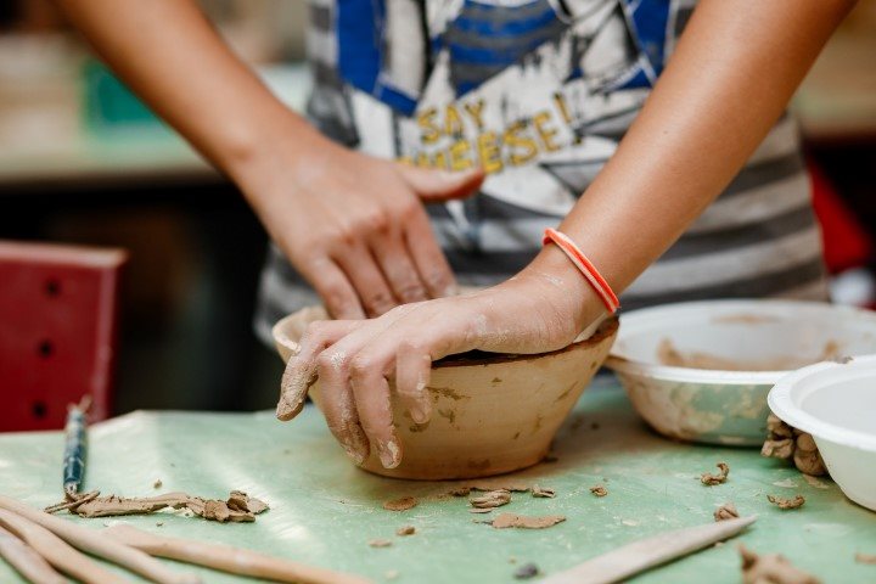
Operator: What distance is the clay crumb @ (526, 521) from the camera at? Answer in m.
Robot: 0.742 m or so.
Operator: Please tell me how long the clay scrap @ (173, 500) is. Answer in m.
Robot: About 0.093 m, I think.
